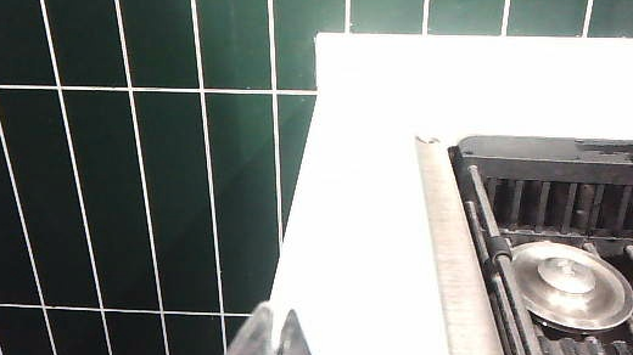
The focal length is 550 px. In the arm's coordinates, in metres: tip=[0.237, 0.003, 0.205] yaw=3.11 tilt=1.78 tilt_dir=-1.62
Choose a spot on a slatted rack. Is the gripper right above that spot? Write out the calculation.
Slatted rack: at (589, 349)
Going straight down, the gripper lands: below the image
Error right in the image ≈ 0.162 m
Error up in the image ≈ 0.197 m
Image right, in the arm's axes = (cos(yaw), sin(yaw)) = (cos(3.11), sin(3.11)) = (-1.000, 0.032)
Image up, in the arm's axes = (-sin(yaw), cos(yaw)) = (-0.032, -1.000)
Move = error right · image right + error up · image up = 0.162 · (-1.000, 0.032) + 0.197 · (-0.032, -1.000) = (-0.168, -0.192) m
New position = tip + move = (0.237, 0.003) + (-0.168, -0.192) = (0.069, -0.189) m
Distance to move = √((-0.168)² + (-0.192)²) = 0.255 m
Lined up (within 0.02 m)? 0.255 ≥ 0.02, so no
